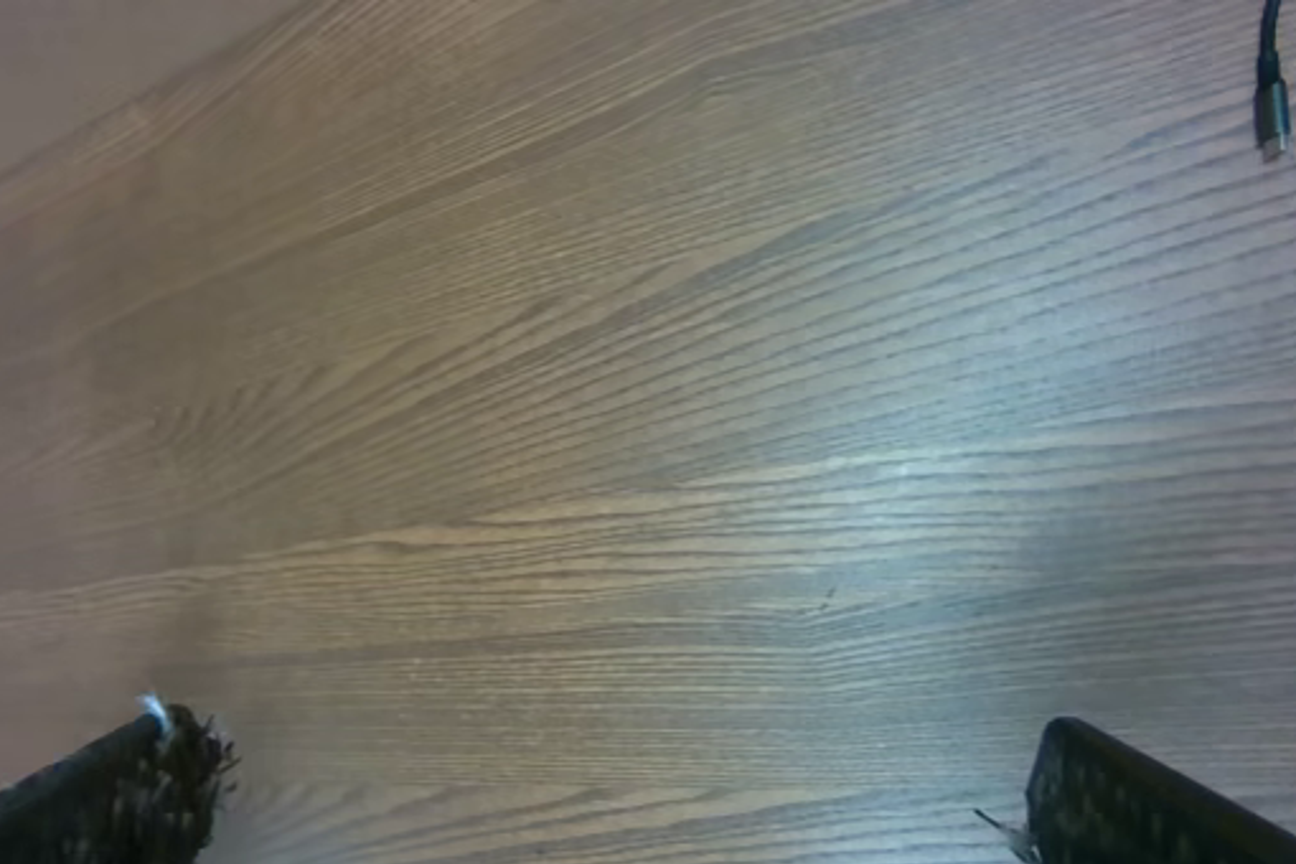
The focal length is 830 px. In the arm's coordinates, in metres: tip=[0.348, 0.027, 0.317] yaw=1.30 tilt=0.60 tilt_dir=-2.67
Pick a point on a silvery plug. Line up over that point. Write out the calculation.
Silvery plug: at (1271, 110)
Spot straight below the gripper: (926, 529)
Gap right in the image ≈ 0.133 m
Gap up in the image ≈ 0.177 m
Image right, in the arm's axes = (cos(yaw), sin(yaw)) = (cos(1.30), sin(1.30)) = (0.267, 0.964)
Image up, in the arm's axes = (-sin(yaw), cos(yaw)) = (-0.964, 0.267)
Move = gap right * image right + gap up * image up = 0.133 * (0.267, 0.964) + 0.177 * (-0.964, 0.267) = (-0.135, 0.175) m
Goal = tip + move = (0.348, 0.027) + (-0.135, 0.175) = (0.213, 0.202) m
Length of the move = sqrt((-0.135)^2 + 0.175^2) = 0.221 m
Already lined up (within 0.02 m)? 0.221 >= 0.02, so no
